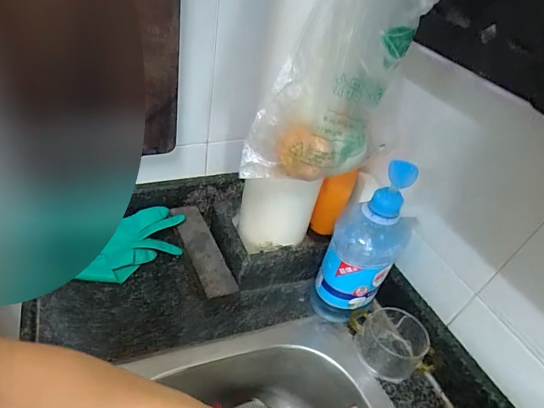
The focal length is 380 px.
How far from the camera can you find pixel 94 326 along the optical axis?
48.6 centimetres

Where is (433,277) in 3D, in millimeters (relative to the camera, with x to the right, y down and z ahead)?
(212, 101, 543)

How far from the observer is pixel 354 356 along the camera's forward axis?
0.537 meters

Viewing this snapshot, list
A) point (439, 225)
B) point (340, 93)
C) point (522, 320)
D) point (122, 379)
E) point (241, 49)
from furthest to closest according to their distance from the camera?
point (241, 49) > point (439, 225) > point (522, 320) > point (340, 93) > point (122, 379)

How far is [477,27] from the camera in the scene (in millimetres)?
408

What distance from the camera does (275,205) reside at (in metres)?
0.541

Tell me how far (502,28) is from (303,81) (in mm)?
194

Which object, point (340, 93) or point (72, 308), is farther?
point (72, 308)

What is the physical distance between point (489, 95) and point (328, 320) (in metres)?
0.345

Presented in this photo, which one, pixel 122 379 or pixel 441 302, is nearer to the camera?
pixel 122 379

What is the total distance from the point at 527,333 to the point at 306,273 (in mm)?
278

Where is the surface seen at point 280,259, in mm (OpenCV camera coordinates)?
(10, 84, 569)

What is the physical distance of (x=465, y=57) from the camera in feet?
1.355

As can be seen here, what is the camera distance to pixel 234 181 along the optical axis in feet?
2.295

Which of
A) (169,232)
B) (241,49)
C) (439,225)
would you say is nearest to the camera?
(439,225)

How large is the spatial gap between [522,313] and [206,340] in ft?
1.222

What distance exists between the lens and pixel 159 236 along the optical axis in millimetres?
611

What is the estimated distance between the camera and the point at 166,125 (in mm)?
547

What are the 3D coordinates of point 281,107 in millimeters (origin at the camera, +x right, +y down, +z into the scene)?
(6, -93, 379)

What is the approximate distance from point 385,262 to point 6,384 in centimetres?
42.4

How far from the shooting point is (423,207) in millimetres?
534

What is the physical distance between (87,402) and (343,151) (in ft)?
1.160

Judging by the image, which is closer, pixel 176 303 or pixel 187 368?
pixel 187 368
